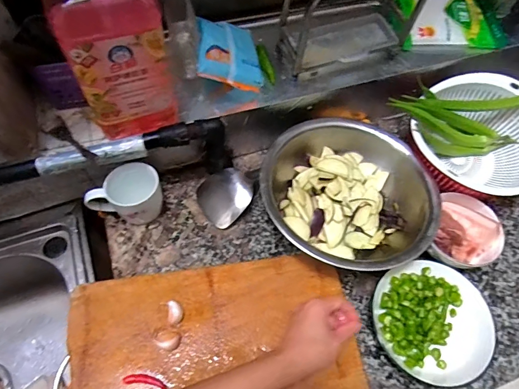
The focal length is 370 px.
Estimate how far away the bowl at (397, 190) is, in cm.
61.0
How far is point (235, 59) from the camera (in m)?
0.575
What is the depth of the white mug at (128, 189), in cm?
58.7
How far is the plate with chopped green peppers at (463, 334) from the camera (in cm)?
54.0
